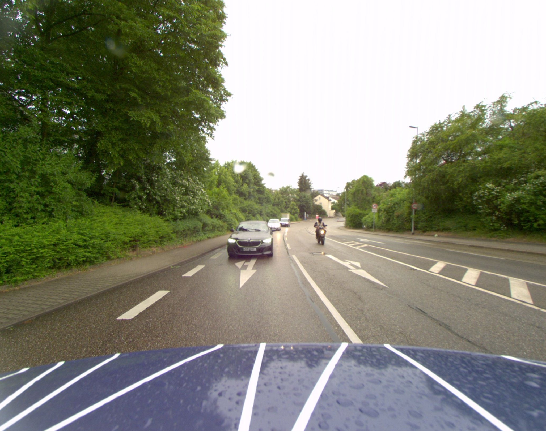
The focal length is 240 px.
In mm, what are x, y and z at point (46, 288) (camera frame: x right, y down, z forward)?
(-5320, 1726, 5408)

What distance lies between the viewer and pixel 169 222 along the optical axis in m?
12.3

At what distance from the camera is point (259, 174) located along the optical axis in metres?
63.8

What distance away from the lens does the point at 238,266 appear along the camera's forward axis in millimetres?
8670

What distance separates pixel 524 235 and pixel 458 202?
4.59 m

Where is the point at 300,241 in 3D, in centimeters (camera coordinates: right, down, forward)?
(185, 187, 1703)

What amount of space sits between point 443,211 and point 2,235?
25781mm

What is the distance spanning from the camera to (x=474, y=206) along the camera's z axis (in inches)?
697

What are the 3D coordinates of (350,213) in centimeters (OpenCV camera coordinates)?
(1448, -31, 4664)

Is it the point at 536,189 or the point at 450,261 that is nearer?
the point at 450,261

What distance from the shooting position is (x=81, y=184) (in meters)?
7.39

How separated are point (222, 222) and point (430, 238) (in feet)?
59.8

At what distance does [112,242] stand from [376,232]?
2981cm

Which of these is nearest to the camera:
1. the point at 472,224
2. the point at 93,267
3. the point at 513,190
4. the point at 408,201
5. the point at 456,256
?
the point at 93,267

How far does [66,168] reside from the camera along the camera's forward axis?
6722mm

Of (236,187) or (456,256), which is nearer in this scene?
(456,256)

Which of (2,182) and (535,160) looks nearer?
(2,182)

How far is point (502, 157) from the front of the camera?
583 inches

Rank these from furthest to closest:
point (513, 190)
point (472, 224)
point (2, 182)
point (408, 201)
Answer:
point (408, 201), point (472, 224), point (513, 190), point (2, 182)

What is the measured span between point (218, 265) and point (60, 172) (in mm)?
5479

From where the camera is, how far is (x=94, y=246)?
6786mm

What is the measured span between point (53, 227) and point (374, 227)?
34.4 m

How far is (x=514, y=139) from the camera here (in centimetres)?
1677
